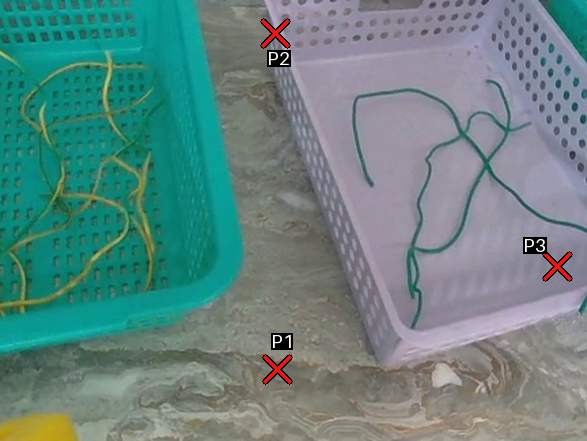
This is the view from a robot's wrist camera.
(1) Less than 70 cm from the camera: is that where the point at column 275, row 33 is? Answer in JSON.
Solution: {"result": true}
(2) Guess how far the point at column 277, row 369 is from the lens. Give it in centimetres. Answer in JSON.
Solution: {"result_cm": 36.3}
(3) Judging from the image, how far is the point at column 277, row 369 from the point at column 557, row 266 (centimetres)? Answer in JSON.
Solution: {"result_cm": 24.5}
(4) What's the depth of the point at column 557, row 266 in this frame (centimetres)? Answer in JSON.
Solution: {"result_cm": 42.2}
